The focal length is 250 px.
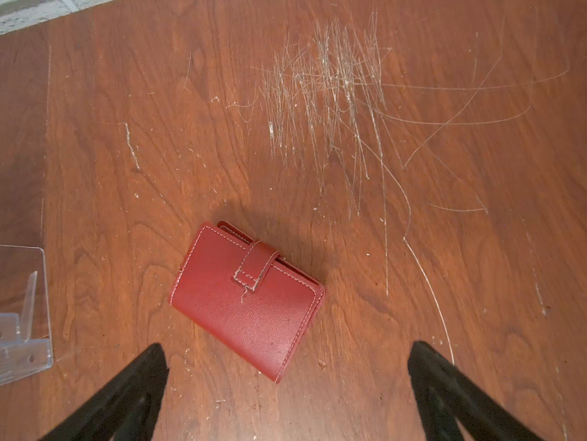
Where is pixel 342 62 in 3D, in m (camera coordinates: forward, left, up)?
(0.236, -0.046, 0.142)

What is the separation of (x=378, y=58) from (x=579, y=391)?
11.07 inches

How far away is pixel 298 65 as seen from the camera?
0.789 feet

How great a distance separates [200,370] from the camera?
204mm

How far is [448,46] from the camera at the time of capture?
0.227 meters

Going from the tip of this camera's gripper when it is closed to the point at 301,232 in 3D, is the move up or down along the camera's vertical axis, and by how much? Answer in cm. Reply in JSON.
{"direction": "up", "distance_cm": 3.9}

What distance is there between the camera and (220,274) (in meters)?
0.187

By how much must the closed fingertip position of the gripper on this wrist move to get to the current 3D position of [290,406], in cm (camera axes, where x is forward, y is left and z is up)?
(9.7, -0.1, -8.5)

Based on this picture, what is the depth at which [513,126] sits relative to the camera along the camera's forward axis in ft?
0.686

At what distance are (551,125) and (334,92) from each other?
0.585 ft

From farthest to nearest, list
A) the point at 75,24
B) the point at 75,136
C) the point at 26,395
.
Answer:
1. the point at 75,24
2. the point at 75,136
3. the point at 26,395

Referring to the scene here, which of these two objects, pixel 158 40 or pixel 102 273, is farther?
pixel 158 40

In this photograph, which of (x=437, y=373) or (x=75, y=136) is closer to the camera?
(x=437, y=373)

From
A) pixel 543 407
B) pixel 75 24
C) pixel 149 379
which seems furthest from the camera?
pixel 75 24

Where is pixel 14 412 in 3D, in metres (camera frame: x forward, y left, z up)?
(0.213, 0.246, -0.158)

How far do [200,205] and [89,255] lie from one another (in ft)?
0.381

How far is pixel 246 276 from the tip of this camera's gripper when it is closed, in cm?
9.2

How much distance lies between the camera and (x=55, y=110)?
264mm

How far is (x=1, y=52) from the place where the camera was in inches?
11.34

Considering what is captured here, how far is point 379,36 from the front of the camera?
9.30 inches

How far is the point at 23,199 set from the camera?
249 mm

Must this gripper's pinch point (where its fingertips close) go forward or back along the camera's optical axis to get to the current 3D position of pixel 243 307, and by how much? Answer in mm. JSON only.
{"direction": "forward", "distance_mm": 86}

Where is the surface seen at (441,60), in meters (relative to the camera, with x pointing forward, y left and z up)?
(0.225, -0.134, 0.136)

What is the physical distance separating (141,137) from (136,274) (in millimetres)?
128

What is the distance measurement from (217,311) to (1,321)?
19.7 centimetres

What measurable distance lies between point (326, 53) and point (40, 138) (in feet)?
1.036

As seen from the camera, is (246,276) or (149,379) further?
(246,276)
